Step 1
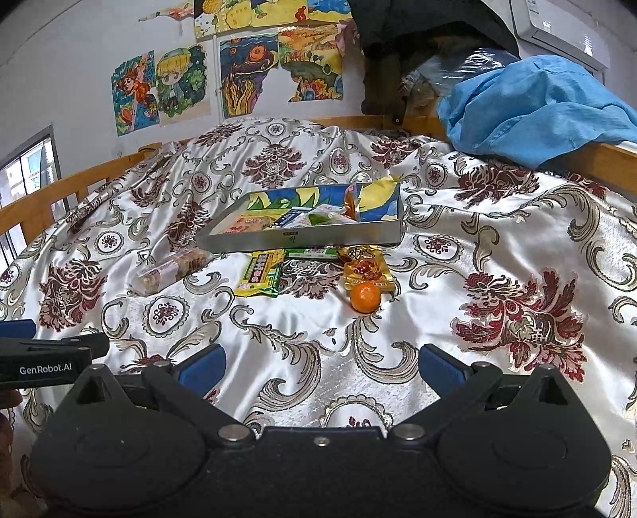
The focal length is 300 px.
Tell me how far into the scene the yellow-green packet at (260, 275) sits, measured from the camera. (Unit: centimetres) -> 40.0 cm from the camera.
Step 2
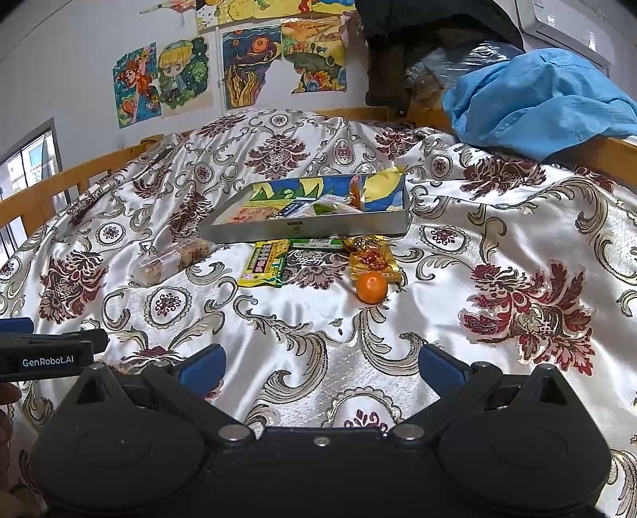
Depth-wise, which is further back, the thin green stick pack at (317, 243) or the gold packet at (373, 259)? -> The thin green stick pack is deeper.
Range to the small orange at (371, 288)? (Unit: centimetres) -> 31.2 cm from the camera.
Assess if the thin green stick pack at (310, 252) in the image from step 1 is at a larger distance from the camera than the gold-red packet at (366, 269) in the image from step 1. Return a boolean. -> true
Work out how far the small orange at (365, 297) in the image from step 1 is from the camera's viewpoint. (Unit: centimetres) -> Somewhere near 31.8 cm.
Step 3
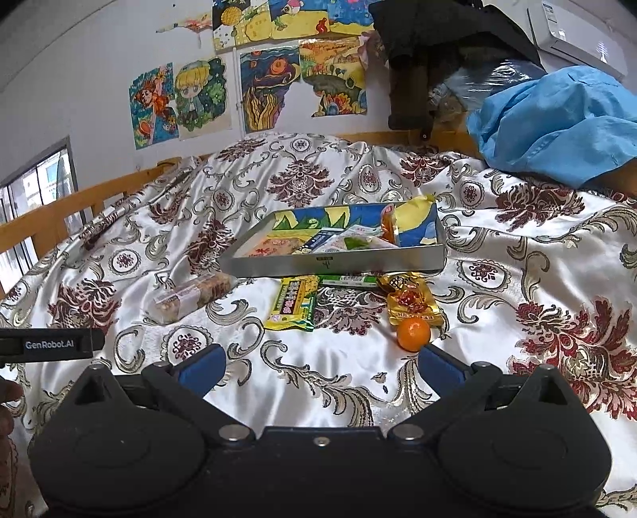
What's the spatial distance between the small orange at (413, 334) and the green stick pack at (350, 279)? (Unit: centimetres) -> Around 14.6 cm.
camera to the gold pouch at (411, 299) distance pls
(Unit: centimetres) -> Looks like 33.4 cm.
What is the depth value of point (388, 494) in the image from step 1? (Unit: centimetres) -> It's 3.9 cm away.
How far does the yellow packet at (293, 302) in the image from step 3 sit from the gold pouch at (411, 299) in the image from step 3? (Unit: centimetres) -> Around 14.5 cm, point to point.
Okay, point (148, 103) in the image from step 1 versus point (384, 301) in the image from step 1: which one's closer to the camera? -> Should be point (384, 301) in the image from step 1.
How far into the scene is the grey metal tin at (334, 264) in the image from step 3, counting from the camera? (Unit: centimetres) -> Depth: 42.3 cm.
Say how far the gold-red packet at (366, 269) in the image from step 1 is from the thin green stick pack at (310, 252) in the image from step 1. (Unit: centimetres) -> 10.2 cm or so.
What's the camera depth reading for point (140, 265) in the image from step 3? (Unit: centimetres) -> Looks like 49.9 cm.
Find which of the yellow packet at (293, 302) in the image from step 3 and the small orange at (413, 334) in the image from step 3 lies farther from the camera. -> The yellow packet is further away.
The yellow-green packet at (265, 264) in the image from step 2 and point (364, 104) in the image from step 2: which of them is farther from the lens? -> Point (364, 104) in the image from step 2, by depth.
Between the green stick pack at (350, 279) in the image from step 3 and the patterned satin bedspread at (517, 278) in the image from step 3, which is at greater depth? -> It would be the green stick pack.
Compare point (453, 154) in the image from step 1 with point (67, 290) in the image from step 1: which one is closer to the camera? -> Point (67, 290) in the image from step 1, by the look of it.
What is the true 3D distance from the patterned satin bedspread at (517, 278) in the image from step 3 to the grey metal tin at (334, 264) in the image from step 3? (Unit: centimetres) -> That's roughly 25.3 cm.
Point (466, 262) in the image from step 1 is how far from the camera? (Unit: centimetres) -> Somewhere near 36.3 cm.
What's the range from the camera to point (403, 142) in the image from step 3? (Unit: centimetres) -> Depth: 107.7 cm.
